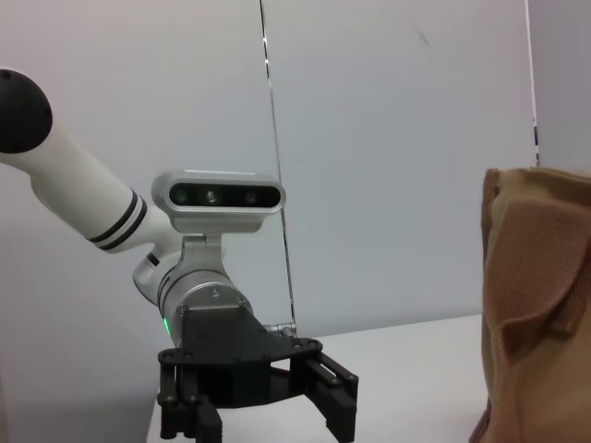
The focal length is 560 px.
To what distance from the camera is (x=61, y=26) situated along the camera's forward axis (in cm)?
80.8

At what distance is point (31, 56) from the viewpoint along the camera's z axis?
0.80 meters

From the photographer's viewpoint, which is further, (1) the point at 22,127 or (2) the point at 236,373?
(1) the point at 22,127

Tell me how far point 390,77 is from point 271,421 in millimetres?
564

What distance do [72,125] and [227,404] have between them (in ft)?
2.08

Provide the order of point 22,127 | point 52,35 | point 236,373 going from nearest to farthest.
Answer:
point 236,373
point 22,127
point 52,35

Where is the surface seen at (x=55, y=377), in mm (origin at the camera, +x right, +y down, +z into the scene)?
(-365, 229, 839)

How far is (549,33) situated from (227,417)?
762 millimetres

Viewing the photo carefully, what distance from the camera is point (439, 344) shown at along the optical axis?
84.3 centimetres

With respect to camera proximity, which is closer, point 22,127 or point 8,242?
point 22,127

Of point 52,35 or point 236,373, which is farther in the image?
point 52,35

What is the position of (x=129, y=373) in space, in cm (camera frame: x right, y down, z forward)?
(-26.2, 23.0, 85.9)

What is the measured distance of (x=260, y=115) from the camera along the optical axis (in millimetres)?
873

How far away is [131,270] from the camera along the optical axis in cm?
84.5

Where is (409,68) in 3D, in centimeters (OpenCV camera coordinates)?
(17.5, -25.0, 91.0)

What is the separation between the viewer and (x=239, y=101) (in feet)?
2.84

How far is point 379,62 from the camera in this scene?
900mm

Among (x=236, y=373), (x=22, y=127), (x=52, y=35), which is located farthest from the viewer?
(x=52, y=35)

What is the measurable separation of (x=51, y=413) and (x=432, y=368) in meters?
0.56

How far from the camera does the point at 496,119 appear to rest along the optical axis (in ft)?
3.11

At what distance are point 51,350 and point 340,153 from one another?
0.53 m

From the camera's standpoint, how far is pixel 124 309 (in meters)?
0.85

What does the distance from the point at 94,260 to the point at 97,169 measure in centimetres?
37.0
